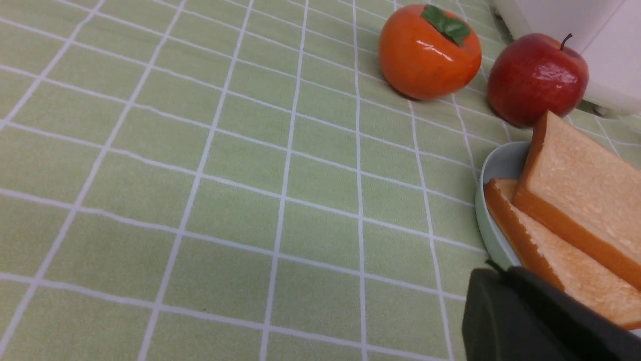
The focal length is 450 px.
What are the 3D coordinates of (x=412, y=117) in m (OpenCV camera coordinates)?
(0.069, -0.053, 0.350)

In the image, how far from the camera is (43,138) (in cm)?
21.6

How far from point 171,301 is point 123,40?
18.0cm

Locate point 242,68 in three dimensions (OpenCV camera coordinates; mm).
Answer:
(-55, -80, 310)

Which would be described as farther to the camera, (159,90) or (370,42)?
(370,42)

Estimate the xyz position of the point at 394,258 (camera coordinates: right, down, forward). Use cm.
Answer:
(3.9, 4.0, 24.8)

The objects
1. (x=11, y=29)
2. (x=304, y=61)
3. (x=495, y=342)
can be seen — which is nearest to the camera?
(x=495, y=342)

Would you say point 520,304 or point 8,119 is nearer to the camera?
point 520,304

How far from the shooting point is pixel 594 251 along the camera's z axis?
282mm

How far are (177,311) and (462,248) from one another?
169 millimetres

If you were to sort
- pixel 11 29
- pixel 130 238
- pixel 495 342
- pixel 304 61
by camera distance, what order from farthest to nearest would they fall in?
pixel 304 61
pixel 11 29
pixel 130 238
pixel 495 342

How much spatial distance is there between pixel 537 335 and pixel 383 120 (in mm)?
258

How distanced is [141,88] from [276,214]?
0.361 ft

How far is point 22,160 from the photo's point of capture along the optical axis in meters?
0.205

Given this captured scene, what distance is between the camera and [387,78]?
0.361 meters

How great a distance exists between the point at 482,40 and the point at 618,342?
1.587ft

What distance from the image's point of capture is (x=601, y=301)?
26.2 cm

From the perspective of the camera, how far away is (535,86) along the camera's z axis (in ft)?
1.196

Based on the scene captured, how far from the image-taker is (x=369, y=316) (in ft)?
0.714

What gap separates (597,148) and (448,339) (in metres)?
0.222

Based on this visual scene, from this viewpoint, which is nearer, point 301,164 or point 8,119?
point 8,119

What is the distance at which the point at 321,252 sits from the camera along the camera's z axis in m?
0.232

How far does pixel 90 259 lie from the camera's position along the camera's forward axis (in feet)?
0.611
